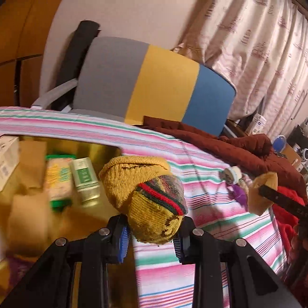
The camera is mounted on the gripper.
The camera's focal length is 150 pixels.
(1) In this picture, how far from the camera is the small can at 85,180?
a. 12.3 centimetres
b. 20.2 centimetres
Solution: b
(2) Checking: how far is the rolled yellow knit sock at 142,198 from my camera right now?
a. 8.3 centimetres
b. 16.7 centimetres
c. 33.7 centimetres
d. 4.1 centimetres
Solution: a
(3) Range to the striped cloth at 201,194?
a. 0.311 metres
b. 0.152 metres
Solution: a
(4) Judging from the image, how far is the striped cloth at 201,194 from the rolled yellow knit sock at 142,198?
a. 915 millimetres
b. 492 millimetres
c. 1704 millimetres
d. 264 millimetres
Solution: d
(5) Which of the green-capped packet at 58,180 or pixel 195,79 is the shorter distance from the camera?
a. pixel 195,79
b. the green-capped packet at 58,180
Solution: b
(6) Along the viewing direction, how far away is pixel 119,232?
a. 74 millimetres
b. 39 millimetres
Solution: a
